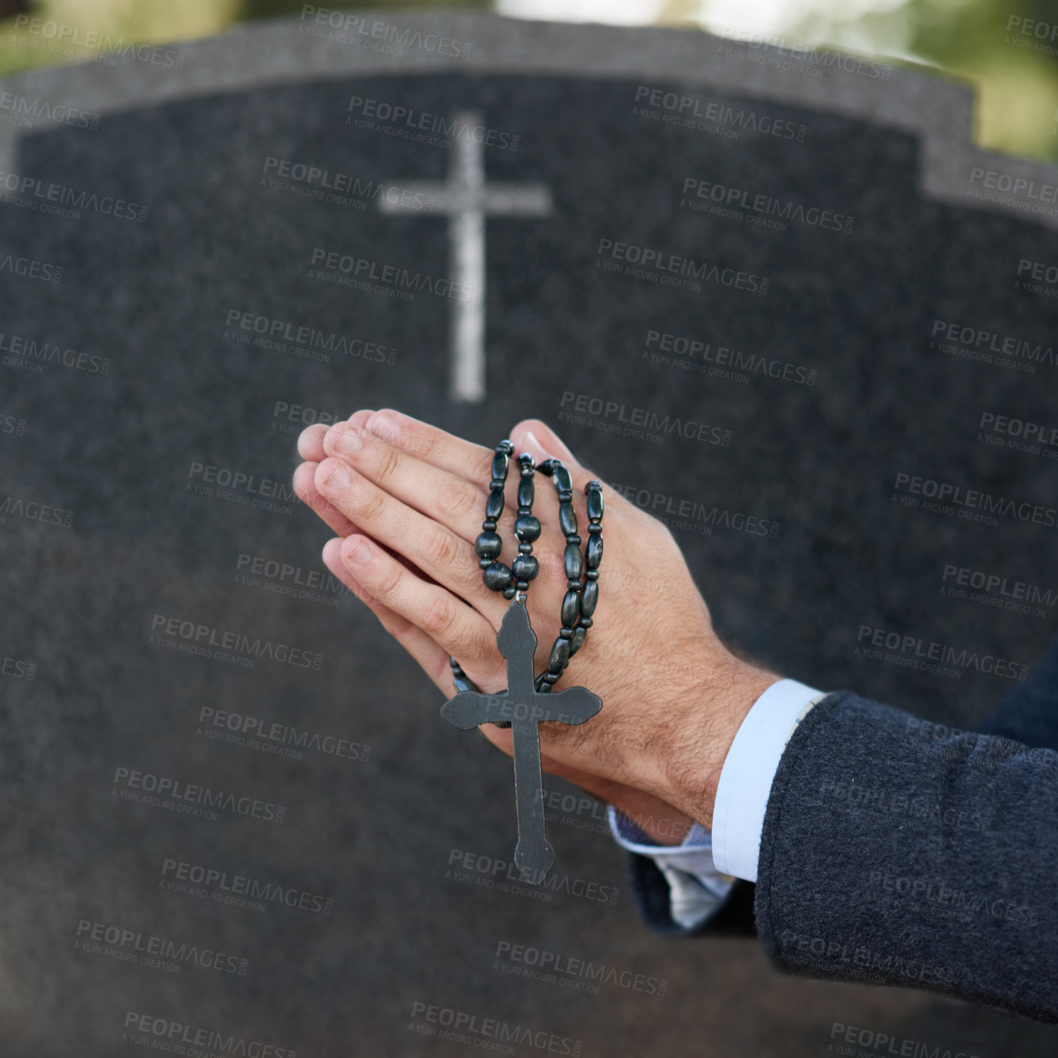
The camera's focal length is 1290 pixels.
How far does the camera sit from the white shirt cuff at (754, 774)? 15.1 inches
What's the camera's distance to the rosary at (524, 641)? 15.6 inches
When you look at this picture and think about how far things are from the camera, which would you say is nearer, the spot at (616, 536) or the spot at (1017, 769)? The spot at (1017, 769)
